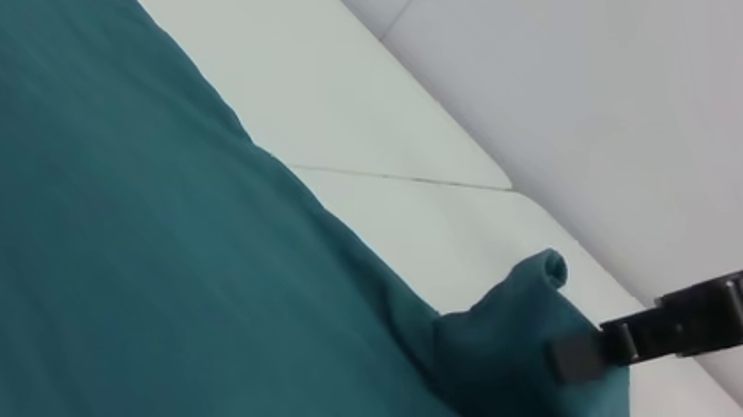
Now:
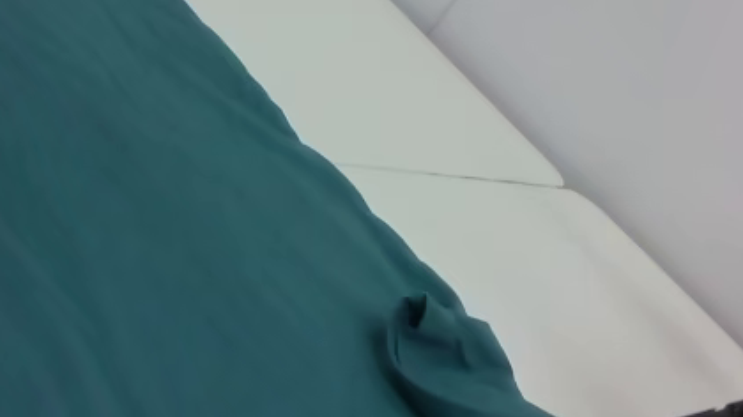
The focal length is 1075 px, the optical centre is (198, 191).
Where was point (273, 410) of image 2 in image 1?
[220, 405]
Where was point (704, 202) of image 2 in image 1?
[646, 203]
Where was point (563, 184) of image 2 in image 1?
[511, 187]
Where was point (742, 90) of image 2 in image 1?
[681, 95]
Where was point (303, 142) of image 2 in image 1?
[254, 143]
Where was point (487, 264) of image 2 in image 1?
[433, 262]
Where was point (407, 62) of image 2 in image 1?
[360, 65]
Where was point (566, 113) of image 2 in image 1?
[514, 116]
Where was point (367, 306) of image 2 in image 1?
[314, 303]
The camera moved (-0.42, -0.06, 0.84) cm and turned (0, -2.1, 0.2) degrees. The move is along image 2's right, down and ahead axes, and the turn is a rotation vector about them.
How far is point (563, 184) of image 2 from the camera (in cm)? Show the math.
Same point in image 1: (511, 187)
Lens distortion: small
Corrected for the turn = (511, 187) rotated by (0, 2.1, -0.2) degrees = (554, 186)
Parallax in x = 554 - 563 = -9 px, too small to triangulate
Depth by eye ~ 85.2 cm
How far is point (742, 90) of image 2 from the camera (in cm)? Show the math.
Same point in image 1: (681, 95)
Lens distortion: too large to triangulate
Depth by eye ~ 79.3 cm
